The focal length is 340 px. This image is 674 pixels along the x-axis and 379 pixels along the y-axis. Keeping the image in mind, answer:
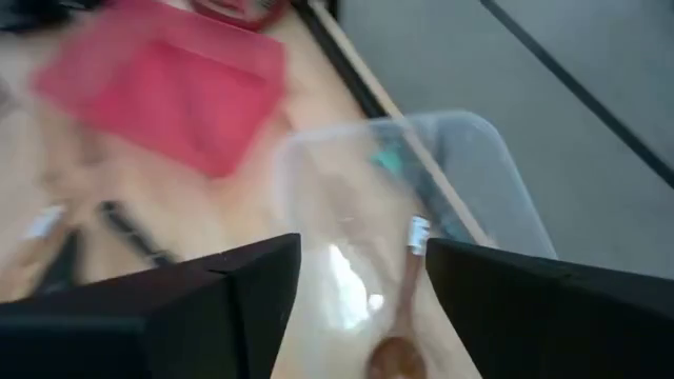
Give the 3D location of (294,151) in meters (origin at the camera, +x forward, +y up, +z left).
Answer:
(0.271, 0.031, 0.034)

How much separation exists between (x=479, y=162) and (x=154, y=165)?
0.38m

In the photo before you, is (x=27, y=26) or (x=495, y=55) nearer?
(x=27, y=26)

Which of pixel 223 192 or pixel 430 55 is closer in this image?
pixel 223 192

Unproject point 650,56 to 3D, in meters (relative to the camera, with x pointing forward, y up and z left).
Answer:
(1.756, 0.694, -1.623)

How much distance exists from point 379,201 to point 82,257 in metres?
0.34

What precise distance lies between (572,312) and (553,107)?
73.72 inches

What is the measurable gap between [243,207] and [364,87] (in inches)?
9.11

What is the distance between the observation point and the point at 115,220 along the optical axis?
38.2cm

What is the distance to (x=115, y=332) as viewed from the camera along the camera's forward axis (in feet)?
0.12

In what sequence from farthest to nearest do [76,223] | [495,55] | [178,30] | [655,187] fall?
1. [495,55]
2. [655,187]
3. [178,30]
4. [76,223]

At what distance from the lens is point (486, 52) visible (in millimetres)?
1755

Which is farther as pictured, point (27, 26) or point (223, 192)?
point (27, 26)

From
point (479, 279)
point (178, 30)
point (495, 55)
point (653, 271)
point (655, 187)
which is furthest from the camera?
point (495, 55)

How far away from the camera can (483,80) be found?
166.0cm

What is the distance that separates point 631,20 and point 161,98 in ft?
8.12

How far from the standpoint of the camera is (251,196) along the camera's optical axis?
0.41 meters

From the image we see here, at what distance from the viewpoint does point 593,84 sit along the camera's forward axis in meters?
1.67

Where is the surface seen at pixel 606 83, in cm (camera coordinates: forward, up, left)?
(167.1, 52.7, -133.0)

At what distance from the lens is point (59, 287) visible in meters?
0.35

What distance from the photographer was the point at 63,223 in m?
0.39

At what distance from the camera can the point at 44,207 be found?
39.7 cm

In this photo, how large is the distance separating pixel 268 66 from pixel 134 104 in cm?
19.1
